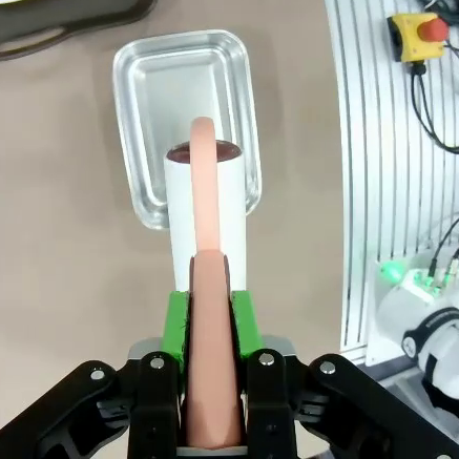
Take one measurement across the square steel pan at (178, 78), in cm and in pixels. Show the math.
True size ~ 12.8 cm
Edge pixels: (121, 137), (254, 120)
Apparent size = sqrt((254 - 121)**2 + (137 - 120)**2) = 134 px
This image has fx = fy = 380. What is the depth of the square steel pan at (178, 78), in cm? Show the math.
Distance = focal length * true size / apparent size = 380 * 12.8 / 134 = 36.3 cm
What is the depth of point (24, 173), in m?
0.40
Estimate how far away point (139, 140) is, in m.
0.35
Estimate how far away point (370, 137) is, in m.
0.58
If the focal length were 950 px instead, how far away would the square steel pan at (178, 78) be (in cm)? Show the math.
Distance = focal length * true size / apparent size = 950 * 12.8 / 134 = 90.7 cm
